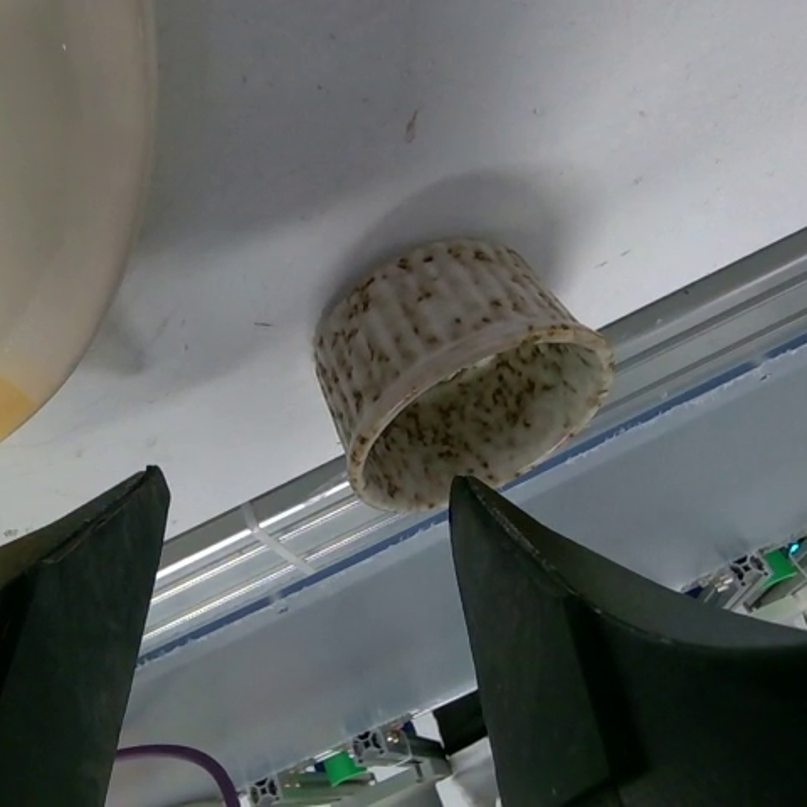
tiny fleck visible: yes
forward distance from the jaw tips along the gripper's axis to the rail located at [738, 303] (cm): 10
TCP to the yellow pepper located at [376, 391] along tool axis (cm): not found
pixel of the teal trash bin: can't see any teal trash bin
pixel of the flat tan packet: no flat tan packet visible
